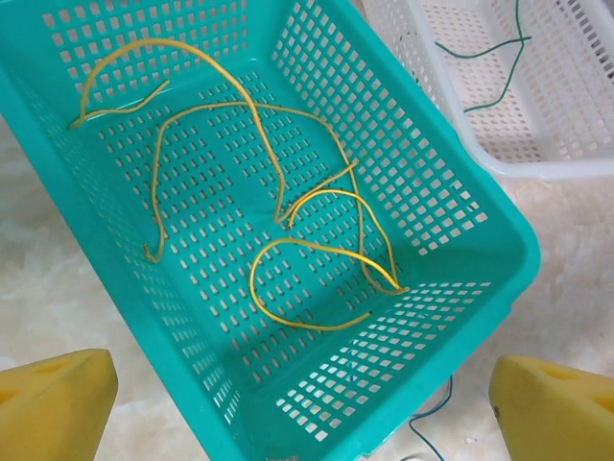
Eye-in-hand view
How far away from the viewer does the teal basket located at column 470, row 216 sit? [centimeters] 29.9
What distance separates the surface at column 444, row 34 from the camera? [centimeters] 48.2
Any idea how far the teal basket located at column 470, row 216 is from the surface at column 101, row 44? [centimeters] 31.8
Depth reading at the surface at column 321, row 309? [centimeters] 32.2
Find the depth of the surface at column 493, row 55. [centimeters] 49.7
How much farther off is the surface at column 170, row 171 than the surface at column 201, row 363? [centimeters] 10.4
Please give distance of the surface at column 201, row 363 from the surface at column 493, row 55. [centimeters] 52.2
